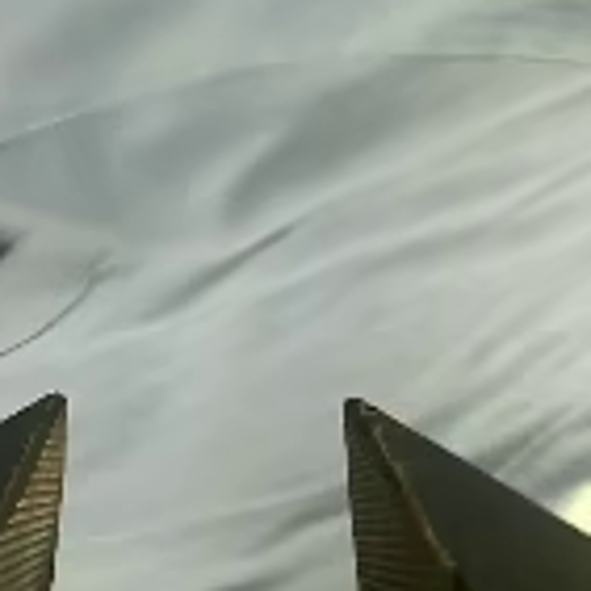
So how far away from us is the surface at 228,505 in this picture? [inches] 13.4
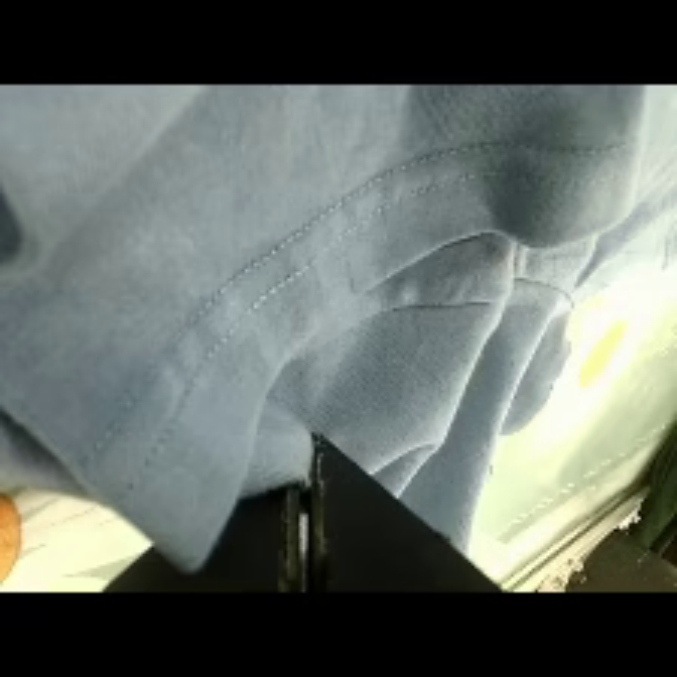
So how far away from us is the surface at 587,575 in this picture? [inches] 20.7
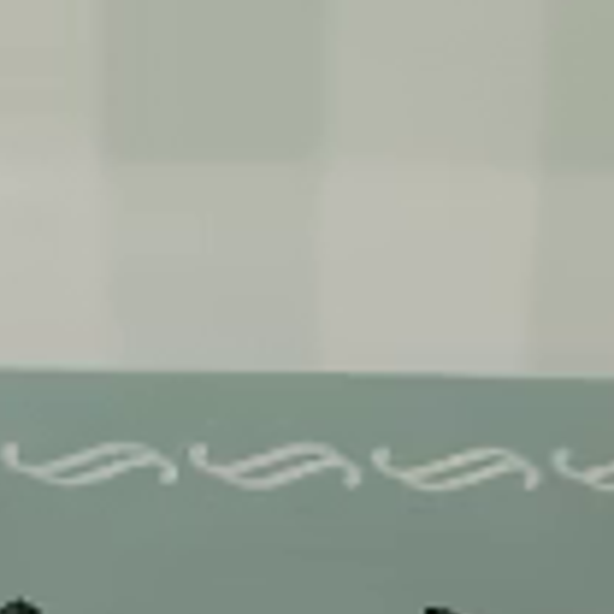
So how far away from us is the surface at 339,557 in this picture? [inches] 11.1
